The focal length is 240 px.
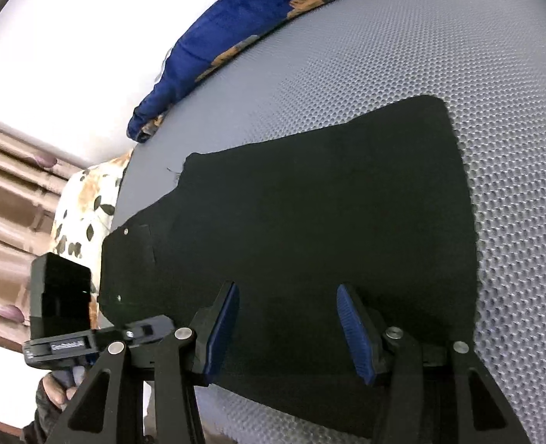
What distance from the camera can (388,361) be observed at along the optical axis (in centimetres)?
6.3

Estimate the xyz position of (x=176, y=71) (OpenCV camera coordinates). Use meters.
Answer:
(-0.208, -0.318, 0.403)

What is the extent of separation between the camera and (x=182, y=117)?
44.2 cm

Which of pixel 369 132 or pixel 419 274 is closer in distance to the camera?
pixel 419 274

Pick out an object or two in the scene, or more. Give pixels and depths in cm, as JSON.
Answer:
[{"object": "blue patterned blanket", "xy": [249, 28], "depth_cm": 31.9}, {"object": "floral pillow", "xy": [82, 210], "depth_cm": 61.8}]

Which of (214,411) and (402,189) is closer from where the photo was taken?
(402,189)

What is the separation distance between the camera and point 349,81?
18.8 cm

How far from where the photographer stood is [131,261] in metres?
0.313

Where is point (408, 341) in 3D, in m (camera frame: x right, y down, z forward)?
(0.048, 0.043, 0.068)

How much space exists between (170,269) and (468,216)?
274 millimetres

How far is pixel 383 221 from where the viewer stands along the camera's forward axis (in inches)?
5.16

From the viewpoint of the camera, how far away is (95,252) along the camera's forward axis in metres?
0.575

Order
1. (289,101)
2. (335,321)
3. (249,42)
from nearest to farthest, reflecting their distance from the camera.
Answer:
(335,321)
(289,101)
(249,42)

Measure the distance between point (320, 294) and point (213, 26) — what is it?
467 mm

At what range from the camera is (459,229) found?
0.335 ft

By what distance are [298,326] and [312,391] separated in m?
0.045

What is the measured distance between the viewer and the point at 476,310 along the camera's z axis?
84 millimetres

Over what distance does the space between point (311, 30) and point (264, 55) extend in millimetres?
88
